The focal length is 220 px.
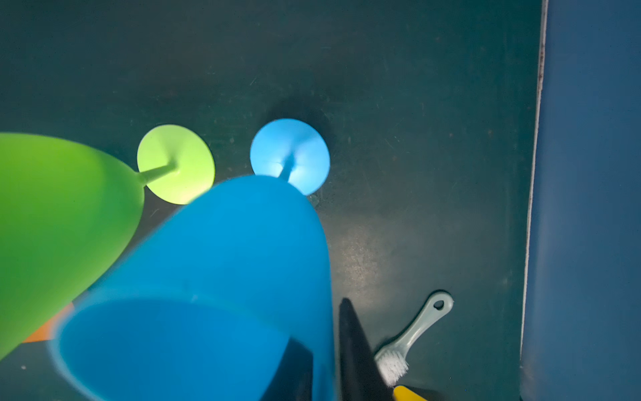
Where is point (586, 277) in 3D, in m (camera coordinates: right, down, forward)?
(0.287, 0.095, 0.245)

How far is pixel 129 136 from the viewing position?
0.716 feet

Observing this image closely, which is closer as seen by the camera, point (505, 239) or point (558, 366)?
point (505, 239)

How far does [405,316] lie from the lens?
27.8cm

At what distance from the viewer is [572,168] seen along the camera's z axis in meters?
0.23

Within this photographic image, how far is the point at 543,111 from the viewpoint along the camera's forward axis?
23.0cm

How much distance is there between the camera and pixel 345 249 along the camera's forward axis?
253 mm

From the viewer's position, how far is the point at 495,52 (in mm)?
206

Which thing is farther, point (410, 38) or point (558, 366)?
point (558, 366)

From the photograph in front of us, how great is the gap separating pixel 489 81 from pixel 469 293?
224 mm

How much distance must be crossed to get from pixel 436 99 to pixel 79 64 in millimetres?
328

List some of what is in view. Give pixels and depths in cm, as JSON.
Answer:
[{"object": "grey brush", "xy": [412, 333], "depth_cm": 27.8}]

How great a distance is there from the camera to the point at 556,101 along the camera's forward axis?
0.23m

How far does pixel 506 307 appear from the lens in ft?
0.92

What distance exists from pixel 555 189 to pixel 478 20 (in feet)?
0.61

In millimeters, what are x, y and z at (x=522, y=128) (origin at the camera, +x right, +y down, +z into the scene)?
(200, -52, 223)

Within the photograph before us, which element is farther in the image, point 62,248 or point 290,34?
point 290,34

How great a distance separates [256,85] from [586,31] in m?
0.31
